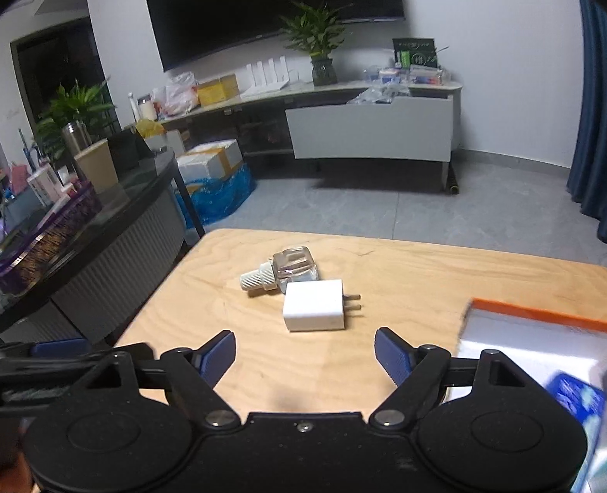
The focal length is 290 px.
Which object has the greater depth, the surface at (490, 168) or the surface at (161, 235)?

The surface at (490, 168).

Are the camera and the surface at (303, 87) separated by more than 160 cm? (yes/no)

No.

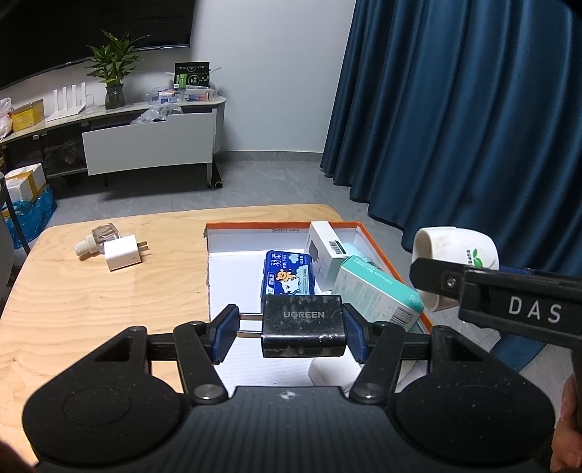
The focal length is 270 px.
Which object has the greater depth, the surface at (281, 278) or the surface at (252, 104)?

The surface at (252, 104).

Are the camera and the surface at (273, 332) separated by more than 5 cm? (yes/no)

Yes.

